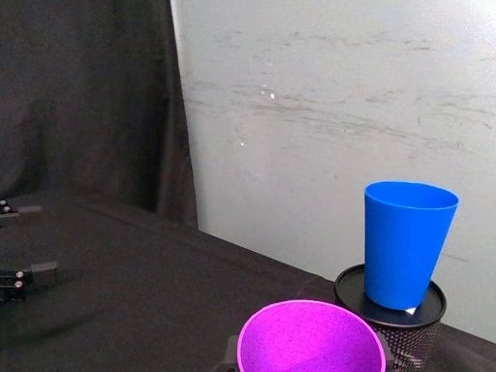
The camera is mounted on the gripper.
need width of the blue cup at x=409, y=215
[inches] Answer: 2.0 in
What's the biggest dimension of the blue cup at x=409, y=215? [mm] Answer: 94 mm
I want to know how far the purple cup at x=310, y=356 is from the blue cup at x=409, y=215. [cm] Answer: 12.0 cm
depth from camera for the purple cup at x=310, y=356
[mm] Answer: 166 mm
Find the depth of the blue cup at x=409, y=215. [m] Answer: 0.241 m
